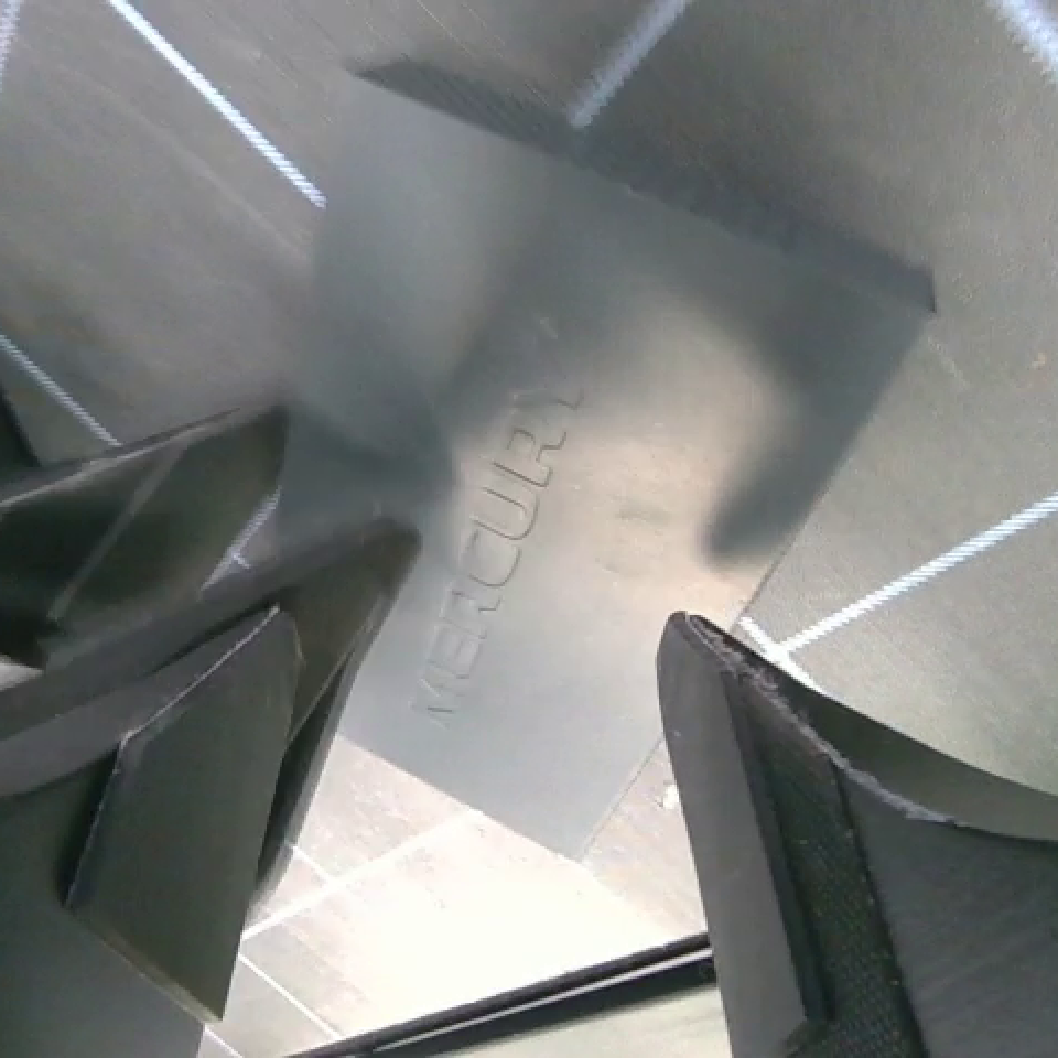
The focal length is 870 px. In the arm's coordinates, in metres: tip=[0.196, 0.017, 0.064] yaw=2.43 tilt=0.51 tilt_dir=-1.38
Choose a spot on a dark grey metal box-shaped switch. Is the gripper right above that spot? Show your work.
Dark grey metal box-shaped switch: at (611, 369)
Going straight down, the gripper lands at: (535, 547)
Error right in the picture: about 0.012 m
Error up in the picture: about 0.040 m
Picture right, in the arm's axes = (cos(yaw), sin(yaw)) = (cos(2.43), sin(2.43)) = (-0.757, 0.653)
Picture up, in the arm's axes = (-sin(yaw), cos(yaw)) = (-0.653, -0.757)
Move = error right * picture right + error up * picture up = 0.012 * (-0.757, 0.653) + 0.040 * (-0.653, -0.757) = (-0.035, -0.022) m
Target = tip + move = (0.196, 0.017) + (-0.035, -0.022) = (0.161, -0.005) m
Distance to move = sqrt((-0.035)^2 + (-0.022)^2) = 0.041 m
Lined up (within 0.02 m)? 0.041 >= 0.02, so no
